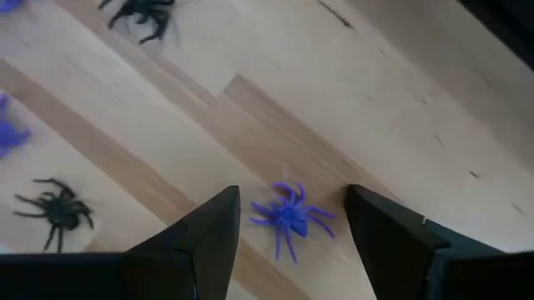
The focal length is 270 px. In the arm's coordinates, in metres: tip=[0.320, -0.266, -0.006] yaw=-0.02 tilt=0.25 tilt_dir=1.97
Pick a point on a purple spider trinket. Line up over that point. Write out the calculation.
Purple spider trinket: at (13, 137)
Going straight down, the gripper lands at: (298, 195)
Offset right in the picture ≈ -0.120 m
Offset up in the picture ≈ 0.022 m
Picture right, in the arm's axes = (cos(yaw), sin(yaw)) = (cos(-0.02), sin(-0.02)) = (1.000, -0.020)
Picture up, in the arm's axes = (-sin(yaw), cos(yaw)) = (0.020, 1.000)
Move = offset right × picture right + offset up × picture up = -0.120 × (1.000, -0.020) + 0.022 × (0.020, 1.000) = (-0.120, 0.024) m
Goal = tip + move = (0.320, -0.266) + (-0.120, 0.024) = (0.200, -0.242) m
Length of the move = √((-0.120)² + 0.024²) = 0.122 m
Lined up to begin with (within 0.02 m)? 0.122 ≥ 0.02, so no
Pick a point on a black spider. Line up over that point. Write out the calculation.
Black spider: at (63, 208)
Going straight down, the gripper lands at: (298, 195)
Offset right in the picture ≈ -0.102 m
Offset up in the picture ≈ -0.009 m
Picture right, in the arm's axes = (cos(yaw), sin(yaw)) = (cos(-0.02), sin(-0.02)) = (1.000, -0.020)
Picture up, in the arm's axes = (-sin(yaw), cos(yaw)) = (0.020, 1.000)
Move = offset right × picture right + offset up × picture up = -0.102 × (1.000, -0.020) + (-0.009) × (0.020, 1.000) = (-0.102, -0.007) m
Goal = tip + move = (0.320, -0.266) + (-0.102, -0.007) = (0.218, -0.273) m
Length of the move = √((-0.102)² + (-0.007)²) = 0.102 m
Lined up to begin with (within 0.02 m)? 0.102 ≥ 0.02, so no
